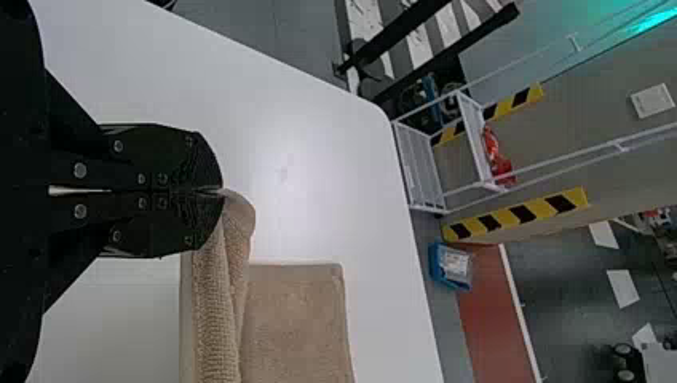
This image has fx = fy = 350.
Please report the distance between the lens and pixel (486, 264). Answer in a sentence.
Relative to the camera, pixel (486, 264) sits at a depth of 249.6 centimetres.
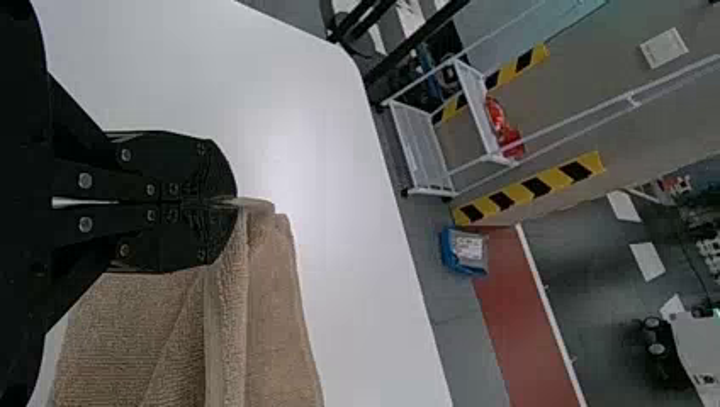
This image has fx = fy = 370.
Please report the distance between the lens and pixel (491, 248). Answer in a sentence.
Relative to the camera, pixel (491, 248) sits at a depth of 235.6 centimetres.
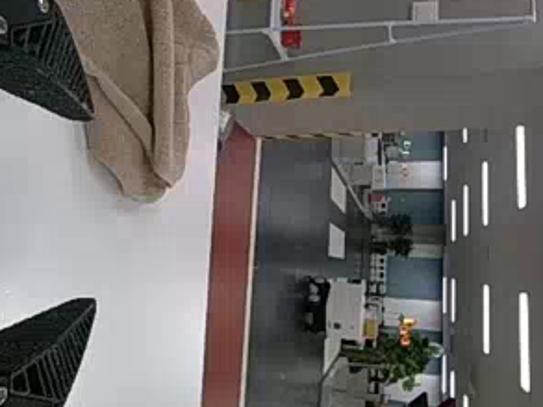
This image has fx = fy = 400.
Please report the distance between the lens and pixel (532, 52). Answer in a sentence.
Relative to the camera, pixel (532, 52) sits at a depth of 189.1 centimetres.
